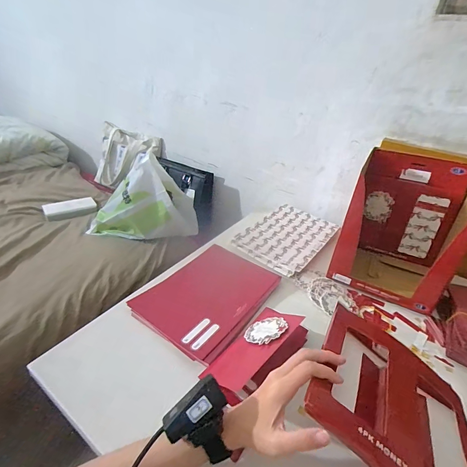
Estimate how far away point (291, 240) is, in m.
0.77
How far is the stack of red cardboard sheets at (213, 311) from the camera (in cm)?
58.3
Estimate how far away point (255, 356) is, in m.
0.45
